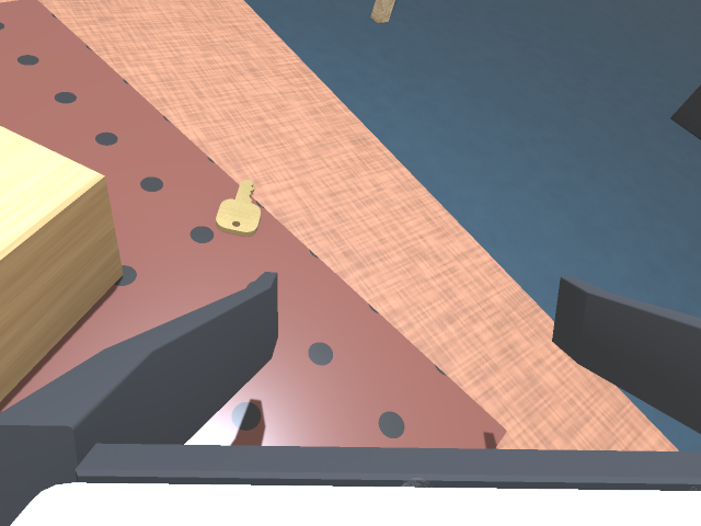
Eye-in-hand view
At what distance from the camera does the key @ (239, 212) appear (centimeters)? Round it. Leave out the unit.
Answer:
25
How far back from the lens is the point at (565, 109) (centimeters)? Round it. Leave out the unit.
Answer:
181
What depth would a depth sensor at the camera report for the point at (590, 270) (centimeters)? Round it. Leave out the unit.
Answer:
126
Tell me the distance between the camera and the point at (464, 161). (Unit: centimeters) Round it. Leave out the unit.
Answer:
143
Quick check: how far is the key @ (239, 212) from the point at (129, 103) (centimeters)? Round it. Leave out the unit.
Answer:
11
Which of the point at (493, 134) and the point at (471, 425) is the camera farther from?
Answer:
point at (493, 134)
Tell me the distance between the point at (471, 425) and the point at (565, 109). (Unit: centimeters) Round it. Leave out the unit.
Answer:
189
